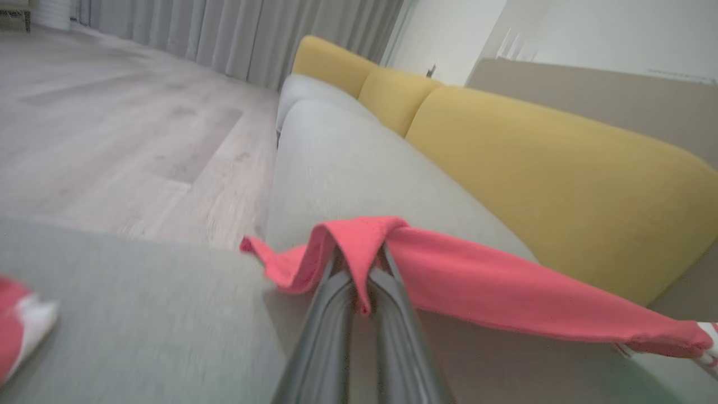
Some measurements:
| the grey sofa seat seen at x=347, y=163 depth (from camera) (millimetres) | 596 |
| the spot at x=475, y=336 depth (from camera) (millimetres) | 233 |
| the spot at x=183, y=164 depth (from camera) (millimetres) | 1024 |
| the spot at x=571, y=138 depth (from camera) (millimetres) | 680 |
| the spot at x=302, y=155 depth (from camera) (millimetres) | 642 |
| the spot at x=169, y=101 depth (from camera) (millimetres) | 1538 |
